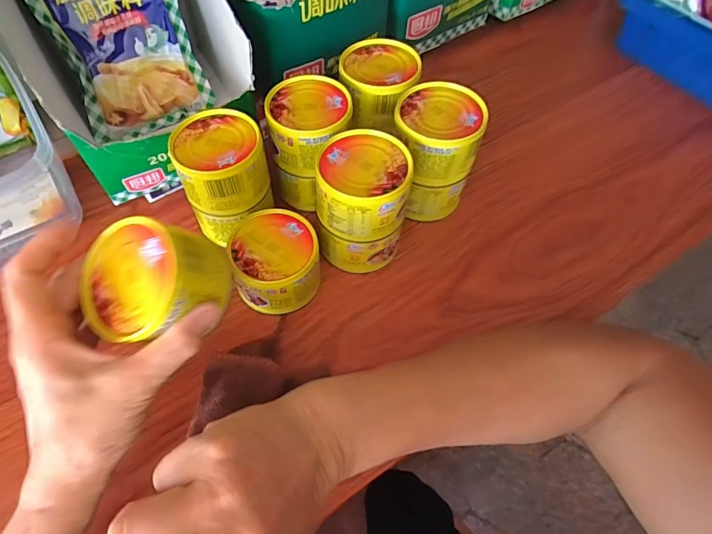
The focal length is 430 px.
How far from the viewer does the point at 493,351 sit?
0.989 feet

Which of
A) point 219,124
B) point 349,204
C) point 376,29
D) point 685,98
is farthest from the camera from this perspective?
point 685,98

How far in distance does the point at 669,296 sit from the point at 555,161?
38.34 inches

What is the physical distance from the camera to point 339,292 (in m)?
0.37

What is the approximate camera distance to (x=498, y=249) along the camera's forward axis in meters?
0.40

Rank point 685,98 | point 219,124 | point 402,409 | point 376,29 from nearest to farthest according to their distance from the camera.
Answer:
point 402,409 < point 219,124 < point 376,29 < point 685,98

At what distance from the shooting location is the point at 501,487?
1.06 metres

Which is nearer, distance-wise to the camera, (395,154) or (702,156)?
(395,154)

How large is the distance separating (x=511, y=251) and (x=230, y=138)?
0.872 ft

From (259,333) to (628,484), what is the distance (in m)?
0.26

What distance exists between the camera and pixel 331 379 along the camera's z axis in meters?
0.26

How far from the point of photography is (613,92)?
56.0cm

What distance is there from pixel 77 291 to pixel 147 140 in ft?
0.50

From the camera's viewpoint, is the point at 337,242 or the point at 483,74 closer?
the point at 337,242

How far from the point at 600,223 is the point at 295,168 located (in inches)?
11.62

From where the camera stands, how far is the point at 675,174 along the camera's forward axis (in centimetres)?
47.6

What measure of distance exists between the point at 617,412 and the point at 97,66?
0.52 metres

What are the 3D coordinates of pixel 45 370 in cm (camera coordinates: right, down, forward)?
(-15.6, 5.2, 20.1)

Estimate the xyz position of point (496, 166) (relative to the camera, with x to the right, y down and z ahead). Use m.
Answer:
(0.147, -0.107, 0.471)

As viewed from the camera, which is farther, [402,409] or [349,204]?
[349,204]

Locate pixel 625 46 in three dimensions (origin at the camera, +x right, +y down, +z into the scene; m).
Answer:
(0.331, -0.274, 0.566)

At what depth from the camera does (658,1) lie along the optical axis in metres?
0.53

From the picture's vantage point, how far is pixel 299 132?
337 mm
